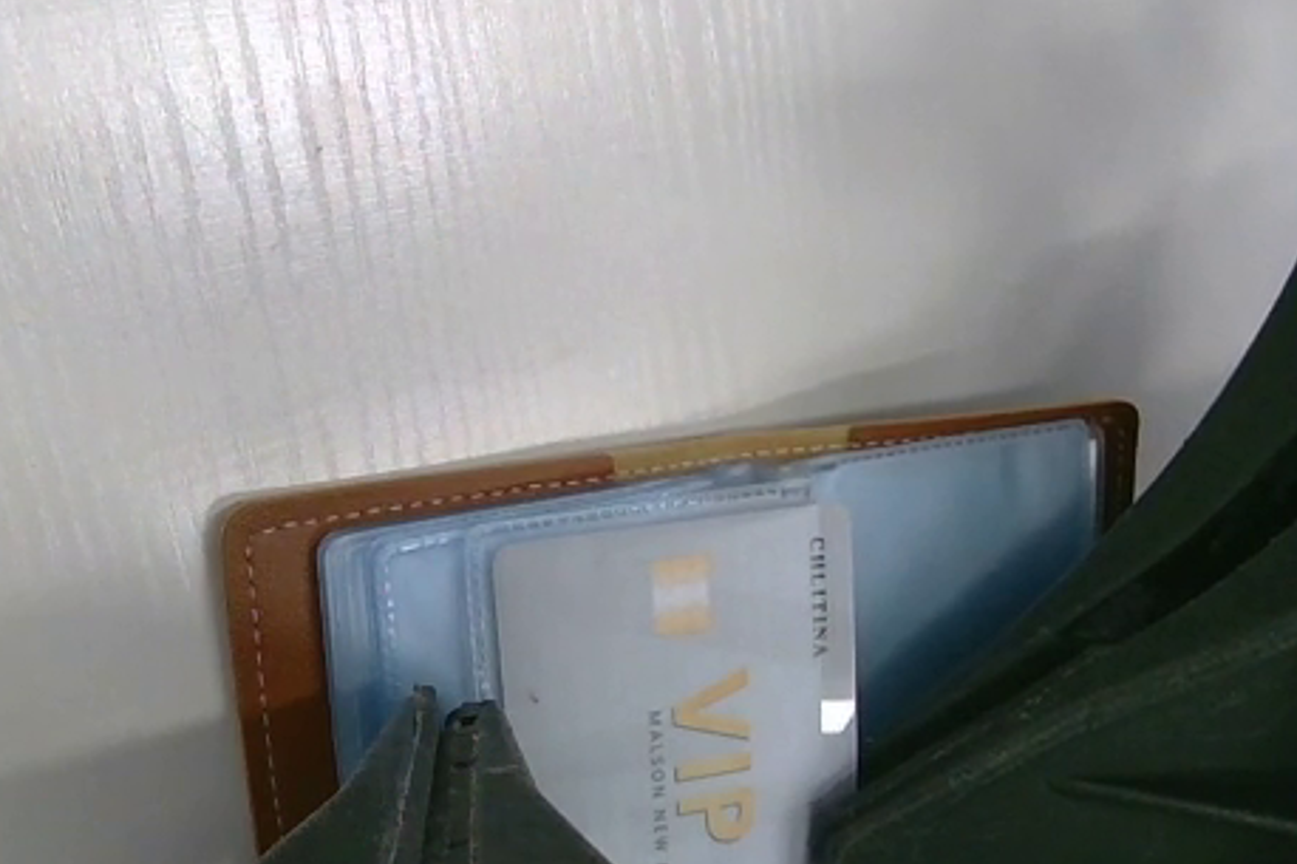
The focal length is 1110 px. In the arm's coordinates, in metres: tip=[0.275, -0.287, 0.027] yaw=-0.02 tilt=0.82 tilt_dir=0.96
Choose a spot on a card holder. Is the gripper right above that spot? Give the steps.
Card holder: pixel (278, 573)
Where the gripper would land: (417, 699)
Offset right in the image ≈ -0.021 m
Offset up in the image ≈ 0.021 m
Image right, in the arm's axes = (cos(yaw), sin(yaw)) = (cos(-0.02), sin(-0.02)) = (1.000, -0.020)
Image up, in the arm's axes = (-sin(yaw), cos(yaw)) = (0.020, 1.000)
Move = offset right × image right + offset up × image up = -0.021 × (1.000, -0.020) + 0.021 × (0.020, 1.000) = (-0.021, 0.021) m
New position = tip + move = (0.275, -0.287) + (-0.021, 0.021) = (0.254, -0.266) m
Length of the move = √((-0.021)² + 0.021²) = 0.030 m
Lined up (within 0.02 m)? 0.030 ≥ 0.02, so no
